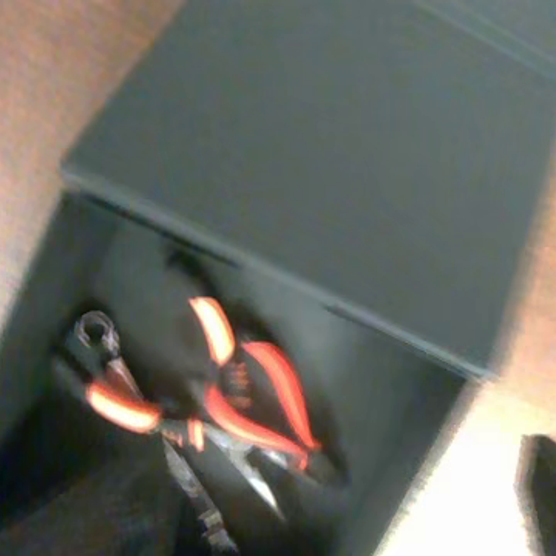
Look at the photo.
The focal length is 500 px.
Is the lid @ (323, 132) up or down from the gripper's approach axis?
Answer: Up
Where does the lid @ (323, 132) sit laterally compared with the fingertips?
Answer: Left by 13 millimeters
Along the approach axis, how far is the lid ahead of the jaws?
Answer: Approx. 177 millimeters
